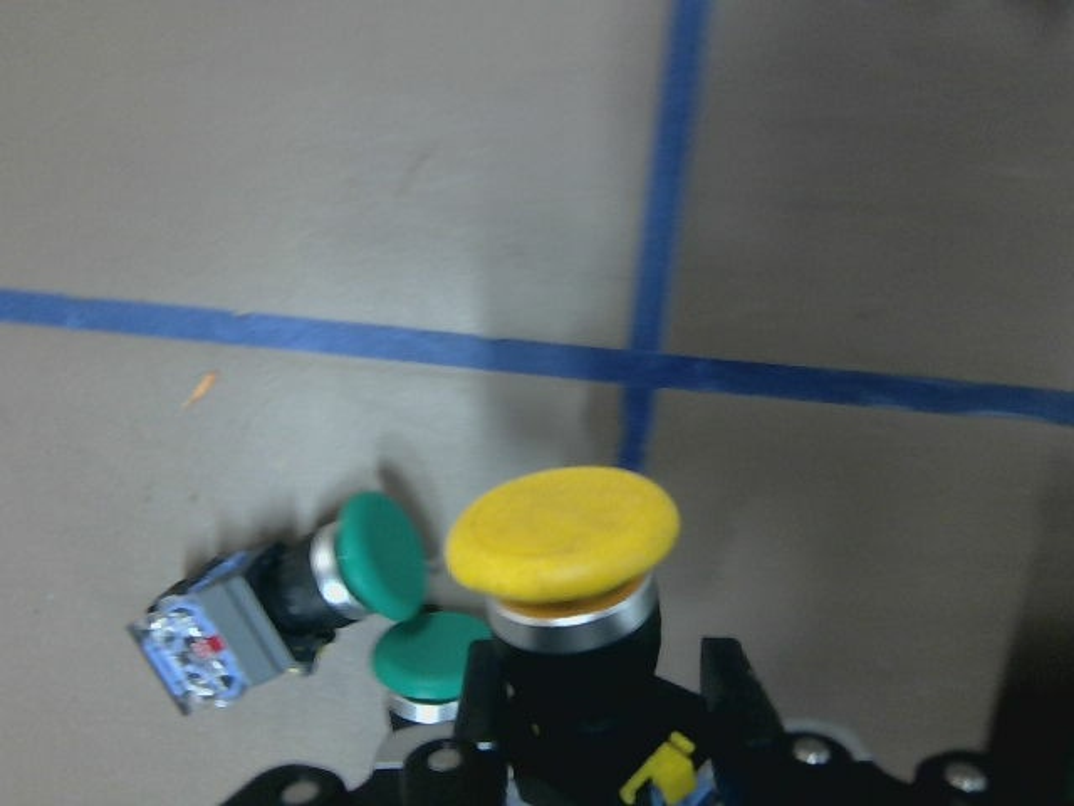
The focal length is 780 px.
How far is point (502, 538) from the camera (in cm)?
14.5
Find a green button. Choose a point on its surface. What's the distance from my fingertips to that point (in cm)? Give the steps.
Where the fingertips would meet: pixel (601, 685), depth: about 16.0 cm
Green button: pixel (420, 659), depth: about 22.2 cm
Forward = object depth - fingertip depth = 22.2 - 16.0 = 6.2 cm
Right of the fingertips: about -4.7 cm
Down from the fingertips: about 1.5 cm
Distance = sqrt(forward^2 + right^2 + down^2) = sqrt(6.2^2 + (-4.7)^2 + 1.5^2) = 7.9 cm
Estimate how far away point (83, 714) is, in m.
0.260
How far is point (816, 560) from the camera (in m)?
0.236
